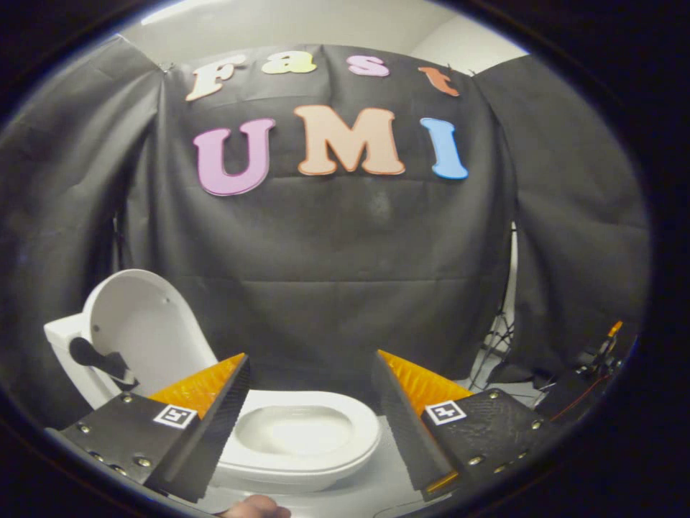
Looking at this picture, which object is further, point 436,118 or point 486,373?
point 486,373

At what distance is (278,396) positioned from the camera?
46.5 cm

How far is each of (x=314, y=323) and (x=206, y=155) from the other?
0.817m

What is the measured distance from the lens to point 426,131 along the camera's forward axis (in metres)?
0.769

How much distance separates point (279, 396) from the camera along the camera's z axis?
0.465m

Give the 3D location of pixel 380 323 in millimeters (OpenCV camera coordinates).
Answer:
(128, 253, 783)

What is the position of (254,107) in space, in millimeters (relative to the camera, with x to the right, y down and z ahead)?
(-327, -696, 695)

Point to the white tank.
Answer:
(63,338)

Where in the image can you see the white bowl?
(297,435)

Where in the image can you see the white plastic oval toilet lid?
(146, 327)

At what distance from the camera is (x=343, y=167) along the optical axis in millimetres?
750

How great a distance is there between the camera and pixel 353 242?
77.2 cm

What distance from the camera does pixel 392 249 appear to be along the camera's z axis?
0.783 meters

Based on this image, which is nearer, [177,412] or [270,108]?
[177,412]

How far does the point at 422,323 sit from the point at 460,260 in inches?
11.71

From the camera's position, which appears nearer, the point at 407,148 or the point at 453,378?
the point at 407,148

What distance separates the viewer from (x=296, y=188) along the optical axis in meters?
0.743

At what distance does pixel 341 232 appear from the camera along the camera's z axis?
0.767 metres

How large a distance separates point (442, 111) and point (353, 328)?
107.9cm

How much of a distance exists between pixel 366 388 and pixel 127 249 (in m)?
1.098
